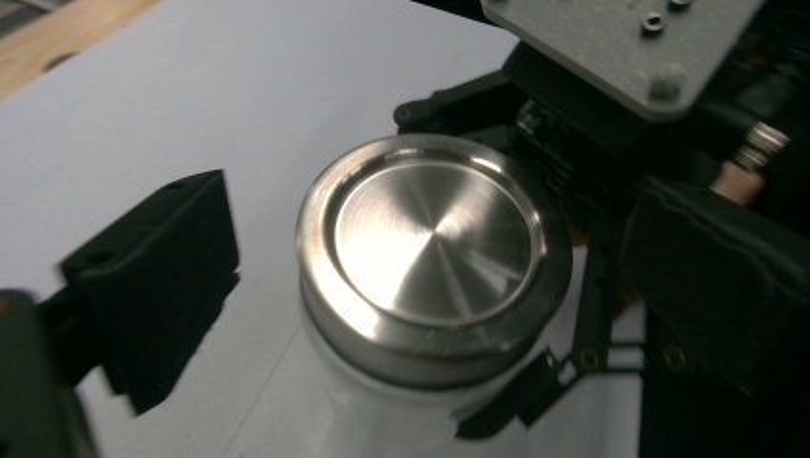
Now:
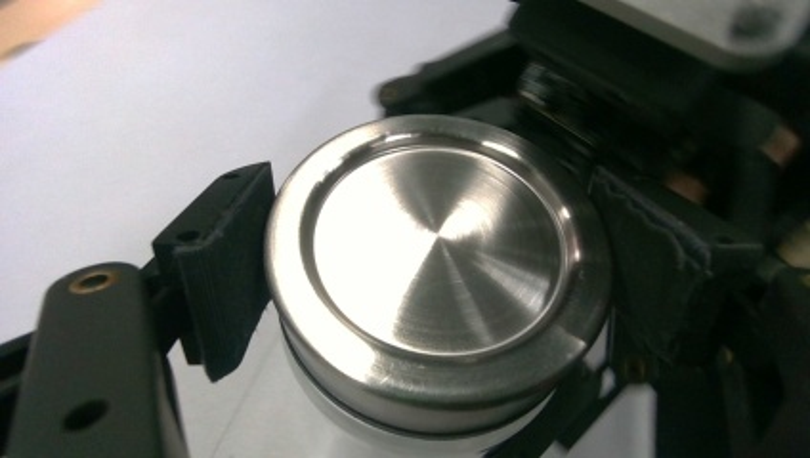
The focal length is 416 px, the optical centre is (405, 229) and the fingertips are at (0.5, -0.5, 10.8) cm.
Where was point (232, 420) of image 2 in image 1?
[244, 420]
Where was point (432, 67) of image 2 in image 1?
[441, 95]
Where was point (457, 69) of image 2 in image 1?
[463, 98]
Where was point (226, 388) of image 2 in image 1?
[241, 390]
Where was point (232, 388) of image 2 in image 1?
[246, 390]
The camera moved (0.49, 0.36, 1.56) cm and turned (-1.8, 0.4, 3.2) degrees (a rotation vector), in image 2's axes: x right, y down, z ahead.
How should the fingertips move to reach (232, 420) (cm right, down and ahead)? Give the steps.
In image 1: (244, 420)
Lens distortion: small, but the point shifts too little to triangulate reliably
Depth ≈ 20.2 cm
Right of the camera ≈ -8.5 cm
Down from the camera ≈ 9.4 cm
Offset = (right, down, depth) - fingertips = (-8.5, 9.4, 20.2) - (0.5, -0.5, 10.8) = (-9.0, 9.9, 9.4) cm
Between the fingers? no
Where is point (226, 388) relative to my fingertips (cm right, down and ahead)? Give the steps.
In image 1: (241, 390)
Lens distortion: small
Corrected for the turn = (241, 390) rotated by (1.8, -0.4, -3.2) degrees = (248, 384)
Shift in x = 248 - 226 = 22 px
Pixels from centre = 248 - 405 = -157 px
Depth = (focal length × move right - pixels from centre × move ahead) / shift = (416 × 0.49 - (-157) × 1.56) / 22 = (203.84 - (-244.92)) / 22 = 448.76 / 22 = 20.4 cm
Right of the camera = (x - centre x) × depth / focal length = (226 - 405) × 20.4 / 416 = -8.8 cm
Down from the camera = (y - centre y) × depth / focal length = (388 - 229) × 20.4 / 416 = 7.8 cm
Offset = (right, down, depth) - fingertips = (-8.8, 7.8, 20.4) - (0.5, -0.5, 10.8) = (-9.3, 8.3, 9.6) cm
Between the fingers? no
